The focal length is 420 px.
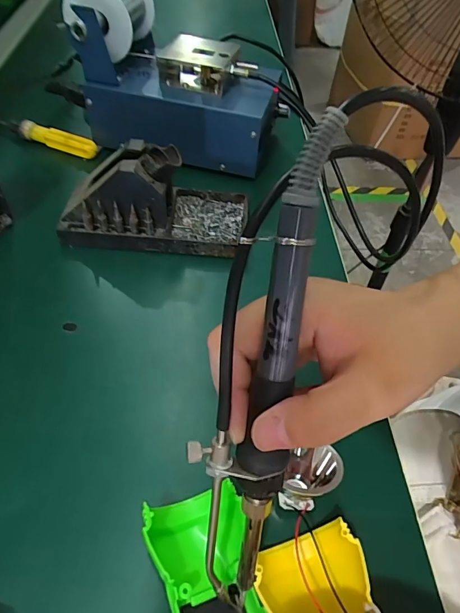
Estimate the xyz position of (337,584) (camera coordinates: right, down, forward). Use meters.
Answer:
(0.053, 0.139, 0.210)

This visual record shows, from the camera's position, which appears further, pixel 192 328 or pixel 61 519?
pixel 192 328

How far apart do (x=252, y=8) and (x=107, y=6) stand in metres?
0.69

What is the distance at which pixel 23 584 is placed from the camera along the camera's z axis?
21.0 centimetres

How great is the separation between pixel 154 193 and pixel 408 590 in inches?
12.00

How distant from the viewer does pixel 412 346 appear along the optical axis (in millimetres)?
173

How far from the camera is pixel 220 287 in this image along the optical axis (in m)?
0.34

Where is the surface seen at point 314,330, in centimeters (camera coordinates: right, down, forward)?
(3.3, 0.9, 16.5)

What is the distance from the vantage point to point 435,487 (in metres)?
0.25

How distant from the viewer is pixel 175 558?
0.697ft

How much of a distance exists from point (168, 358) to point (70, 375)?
0.07m

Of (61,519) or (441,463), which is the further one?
(441,463)

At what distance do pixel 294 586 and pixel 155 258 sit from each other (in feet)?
0.84

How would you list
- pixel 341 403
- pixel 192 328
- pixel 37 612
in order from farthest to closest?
pixel 192 328, pixel 37 612, pixel 341 403

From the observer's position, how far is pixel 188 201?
0.40 meters

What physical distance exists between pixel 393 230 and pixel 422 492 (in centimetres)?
79.0

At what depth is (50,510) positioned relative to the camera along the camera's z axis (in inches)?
9.12

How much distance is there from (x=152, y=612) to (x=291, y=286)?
181 millimetres

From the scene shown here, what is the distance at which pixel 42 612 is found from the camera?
0.20 meters

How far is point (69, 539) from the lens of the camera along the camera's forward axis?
0.737 ft

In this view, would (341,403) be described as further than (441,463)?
No

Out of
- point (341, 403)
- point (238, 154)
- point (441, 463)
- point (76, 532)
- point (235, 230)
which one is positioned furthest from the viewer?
point (238, 154)

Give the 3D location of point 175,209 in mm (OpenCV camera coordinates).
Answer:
(-50, -90, 390)
